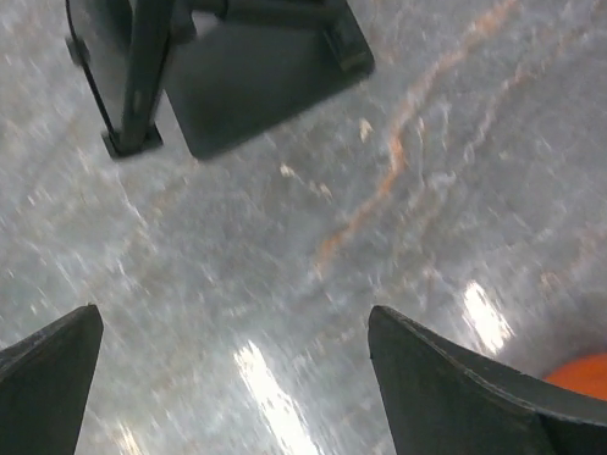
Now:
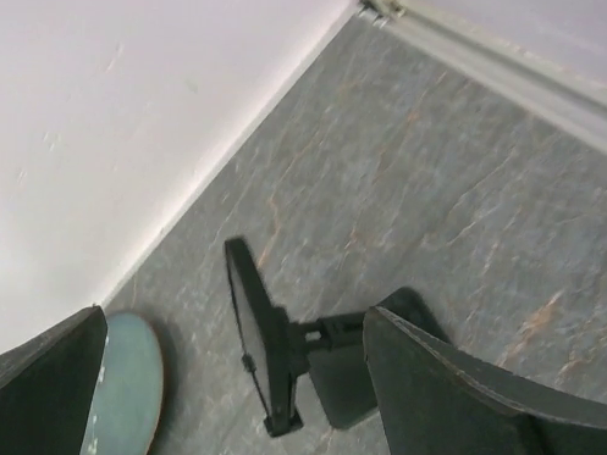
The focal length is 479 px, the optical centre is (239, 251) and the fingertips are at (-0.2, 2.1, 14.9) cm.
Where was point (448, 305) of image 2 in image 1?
out of view
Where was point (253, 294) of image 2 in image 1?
out of view
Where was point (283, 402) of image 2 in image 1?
[147, 87]
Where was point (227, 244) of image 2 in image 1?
out of view
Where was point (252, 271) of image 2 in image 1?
out of view
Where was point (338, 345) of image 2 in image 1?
[237, 14]
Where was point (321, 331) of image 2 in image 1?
out of view
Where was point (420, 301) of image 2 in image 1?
out of view
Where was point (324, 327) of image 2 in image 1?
out of view
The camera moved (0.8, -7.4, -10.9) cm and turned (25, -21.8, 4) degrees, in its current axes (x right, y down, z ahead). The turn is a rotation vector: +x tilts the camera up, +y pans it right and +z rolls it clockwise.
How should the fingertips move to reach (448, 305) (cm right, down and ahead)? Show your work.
Same point in image 1: out of view, so can't triangulate
Estimated depth ≈ 35.6 cm
Right of the camera ≈ 15.7 cm
Down from the camera ≈ 4.1 cm
From the fingertips = (right, down, depth) − fingertips = (15.7, 4.1, 35.6) − (-0.2, 2.1, 14.9) = (15.9, 2.0, 20.7) cm
If I closed now, would that point be between the fingertips? no
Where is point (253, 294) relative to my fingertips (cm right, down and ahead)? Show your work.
Same point in image 1: out of view, so can't triangulate
Estimated depth ≈ 25.8 cm
Right of the camera = (x − centre x) × depth ÷ focal length = (253 − 239) × 25.8 ÷ 479 = 0.8 cm
Down from the camera = (y − centre y) × depth ÷ focal length = (294 − 251) × 25.8 ÷ 479 = 2.3 cm
From the fingertips = (right, down, depth) − fingertips = (0.8, 2.3, 25.8) − (-0.2, 2.1, 14.9) = (1.0, 0.2, 10.9) cm
If I closed now, would that point be between the fingertips? no
